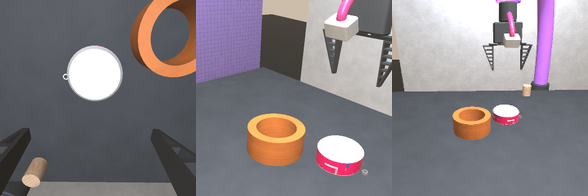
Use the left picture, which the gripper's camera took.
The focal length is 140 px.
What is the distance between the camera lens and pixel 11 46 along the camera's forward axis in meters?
0.225

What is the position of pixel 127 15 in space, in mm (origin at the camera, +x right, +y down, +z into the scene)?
(44, -124, 207)

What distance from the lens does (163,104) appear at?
0.260 m

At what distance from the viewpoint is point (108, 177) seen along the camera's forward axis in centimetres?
33.3

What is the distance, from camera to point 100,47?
0.194 m

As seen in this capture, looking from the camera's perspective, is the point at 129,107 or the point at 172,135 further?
the point at 172,135

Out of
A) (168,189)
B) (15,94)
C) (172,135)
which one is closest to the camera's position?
(15,94)

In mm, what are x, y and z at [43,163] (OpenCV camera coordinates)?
(-120, 145, 307)

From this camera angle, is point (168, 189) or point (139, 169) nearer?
point (139, 169)

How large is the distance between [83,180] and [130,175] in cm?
11.4

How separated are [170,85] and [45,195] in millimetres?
604

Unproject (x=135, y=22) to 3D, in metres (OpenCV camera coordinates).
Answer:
(0.054, -0.111, 0.201)

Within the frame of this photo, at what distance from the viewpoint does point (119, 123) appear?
0.909 feet

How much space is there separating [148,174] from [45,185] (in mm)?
463

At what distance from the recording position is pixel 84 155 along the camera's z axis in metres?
0.309

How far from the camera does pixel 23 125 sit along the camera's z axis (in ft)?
0.925

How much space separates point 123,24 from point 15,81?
0.208 meters

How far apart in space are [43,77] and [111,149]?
204mm

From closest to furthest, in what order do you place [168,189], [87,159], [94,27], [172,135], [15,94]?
1. [94,27]
2. [15,94]
3. [172,135]
4. [87,159]
5. [168,189]

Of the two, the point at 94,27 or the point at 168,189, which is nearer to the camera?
the point at 94,27

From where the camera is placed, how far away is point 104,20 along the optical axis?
21.0 centimetres

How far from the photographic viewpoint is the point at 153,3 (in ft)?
0.526

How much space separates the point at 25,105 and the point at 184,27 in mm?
304
